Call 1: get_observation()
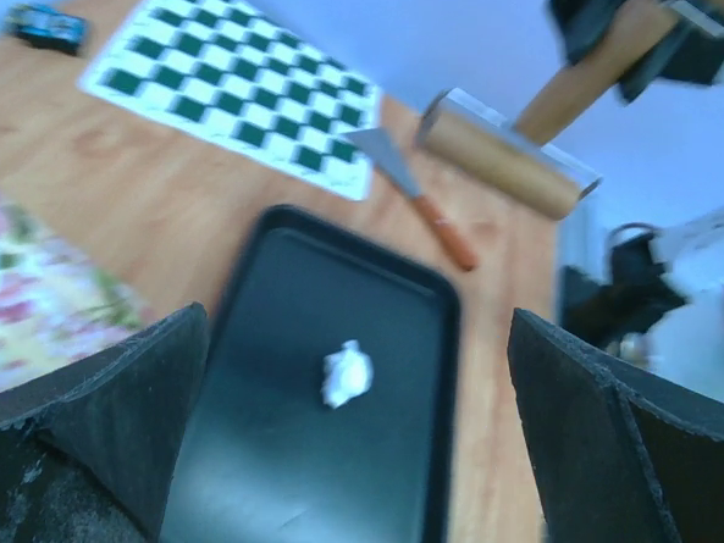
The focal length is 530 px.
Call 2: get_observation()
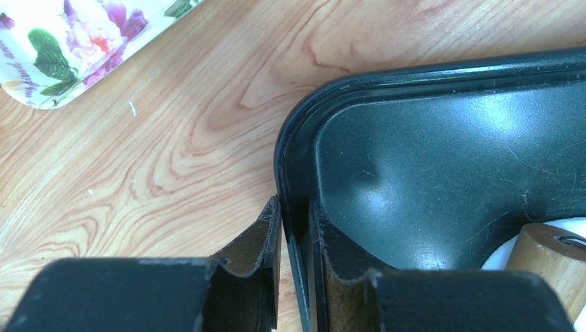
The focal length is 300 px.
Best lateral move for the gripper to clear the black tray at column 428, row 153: left.
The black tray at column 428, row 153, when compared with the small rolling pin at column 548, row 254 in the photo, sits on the left.
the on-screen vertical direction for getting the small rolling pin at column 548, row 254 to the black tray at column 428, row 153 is up
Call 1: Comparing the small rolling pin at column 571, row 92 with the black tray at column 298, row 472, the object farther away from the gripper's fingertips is the black tray.
